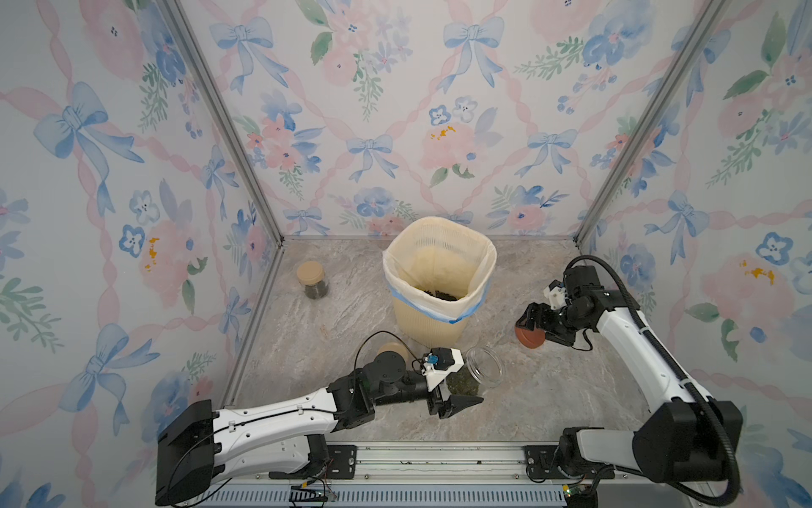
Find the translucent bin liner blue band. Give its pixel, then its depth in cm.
(440, 272), 99.7 cm
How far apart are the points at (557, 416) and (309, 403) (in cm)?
65.3
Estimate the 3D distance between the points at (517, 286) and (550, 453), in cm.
51.5
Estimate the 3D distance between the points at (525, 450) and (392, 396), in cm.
44.0
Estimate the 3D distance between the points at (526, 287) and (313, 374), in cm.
74.2
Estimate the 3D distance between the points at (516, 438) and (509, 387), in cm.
12.9
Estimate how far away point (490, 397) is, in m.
0.858
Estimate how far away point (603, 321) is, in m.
0.566
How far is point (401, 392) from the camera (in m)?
0.591
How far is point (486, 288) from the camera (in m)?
0.809
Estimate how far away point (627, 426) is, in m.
0.813
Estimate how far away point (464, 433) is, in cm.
80.3
